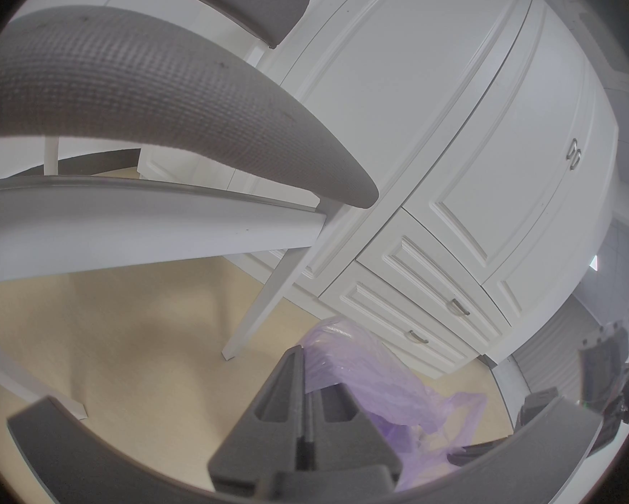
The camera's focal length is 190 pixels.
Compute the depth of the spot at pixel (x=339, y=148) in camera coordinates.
0.093m
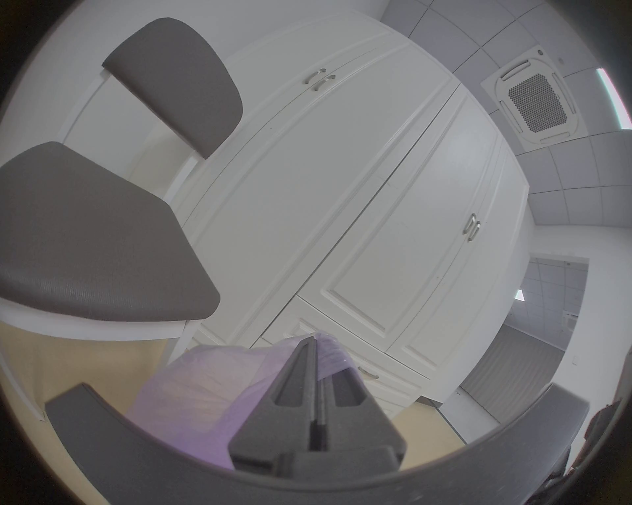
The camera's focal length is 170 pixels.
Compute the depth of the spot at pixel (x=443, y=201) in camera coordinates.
0.512m
